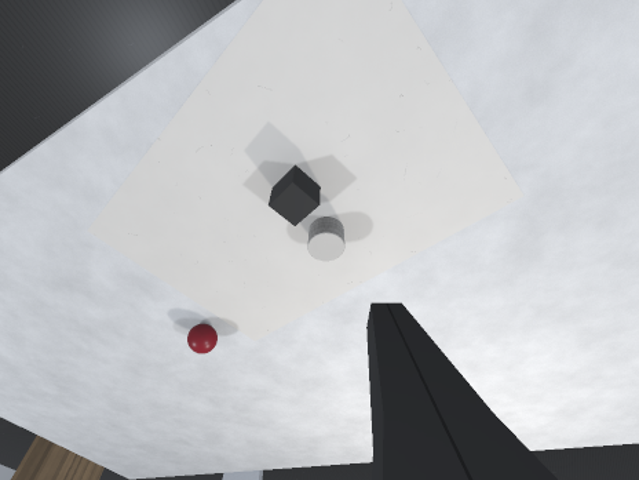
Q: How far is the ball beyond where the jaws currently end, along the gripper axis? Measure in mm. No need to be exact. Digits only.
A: 274
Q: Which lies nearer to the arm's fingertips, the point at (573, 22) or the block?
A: block
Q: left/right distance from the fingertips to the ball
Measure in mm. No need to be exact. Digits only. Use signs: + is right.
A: -136
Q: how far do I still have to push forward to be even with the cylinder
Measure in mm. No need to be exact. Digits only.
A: 229
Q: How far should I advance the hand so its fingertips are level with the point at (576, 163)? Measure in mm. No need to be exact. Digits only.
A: 221
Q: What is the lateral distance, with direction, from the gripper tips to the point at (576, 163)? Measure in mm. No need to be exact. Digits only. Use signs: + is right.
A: +224
